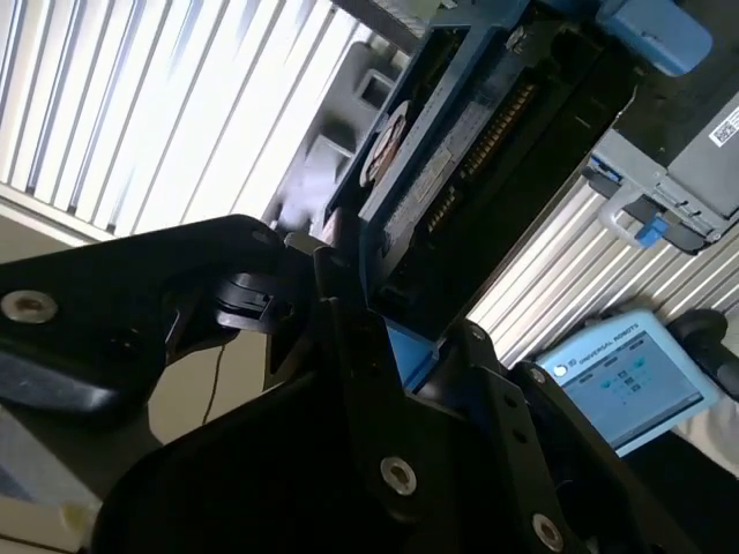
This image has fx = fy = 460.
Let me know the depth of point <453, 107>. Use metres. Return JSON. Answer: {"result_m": 0.126}
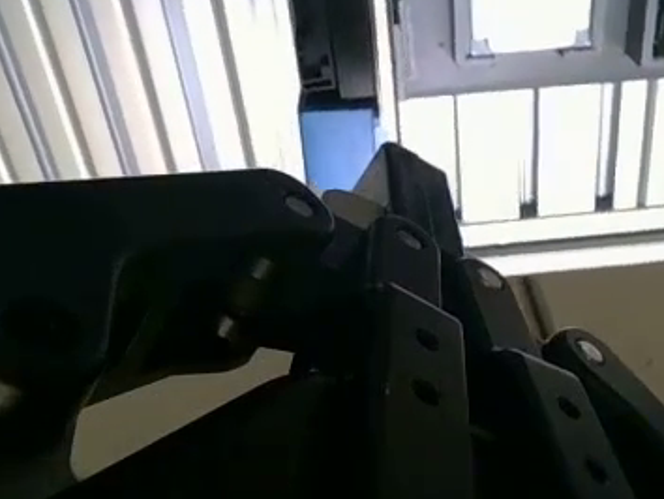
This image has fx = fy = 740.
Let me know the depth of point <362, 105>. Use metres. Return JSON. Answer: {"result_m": 0.183}
